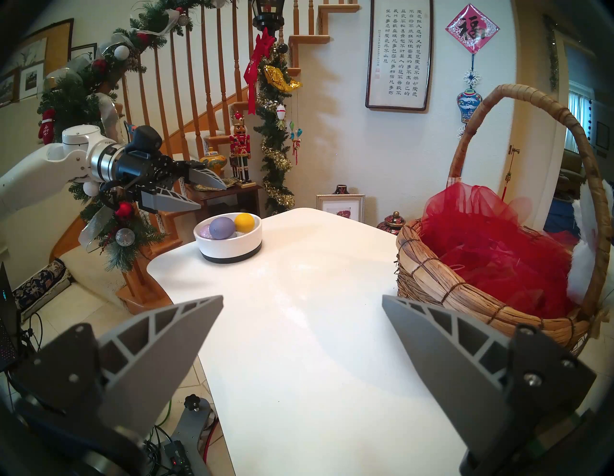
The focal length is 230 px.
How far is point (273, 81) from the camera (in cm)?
108.3
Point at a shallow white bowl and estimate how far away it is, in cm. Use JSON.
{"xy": [231, 250], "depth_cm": 42.4}
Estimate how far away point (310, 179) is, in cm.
168.6
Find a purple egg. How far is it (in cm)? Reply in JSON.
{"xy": [222, 229], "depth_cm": 40.8}
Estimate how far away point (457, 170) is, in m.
0.288
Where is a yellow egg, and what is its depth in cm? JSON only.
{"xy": [244, 222], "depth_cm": 45.6}
